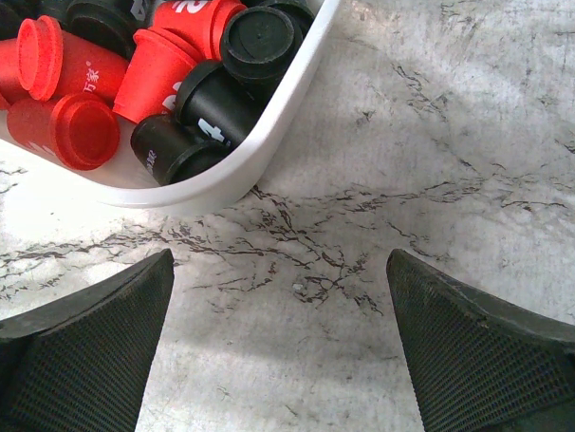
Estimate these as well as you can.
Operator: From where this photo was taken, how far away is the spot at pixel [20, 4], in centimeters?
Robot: About 18.1 centimeters.
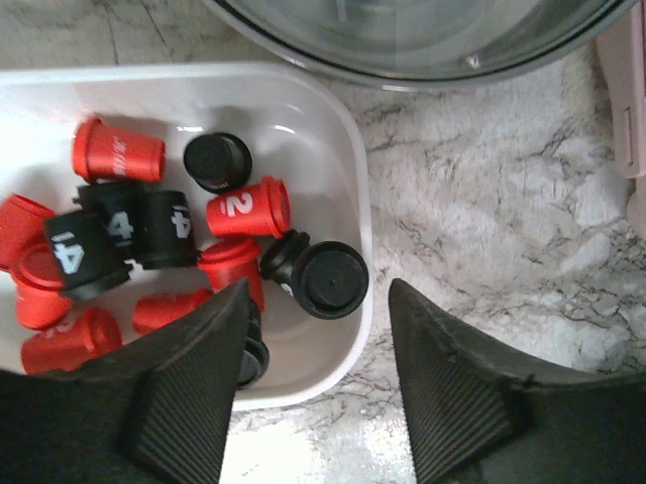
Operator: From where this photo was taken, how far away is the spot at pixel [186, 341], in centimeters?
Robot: About 9.0 centimeters.
